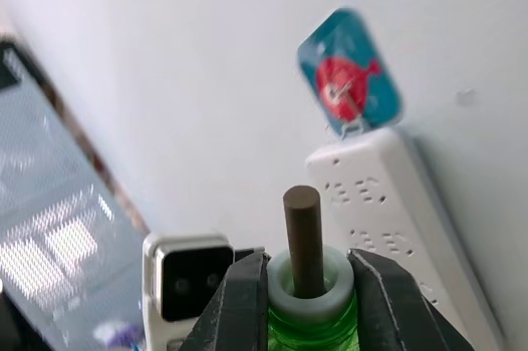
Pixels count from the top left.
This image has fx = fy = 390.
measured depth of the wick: 82 millimeters
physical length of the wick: 26 millimeters
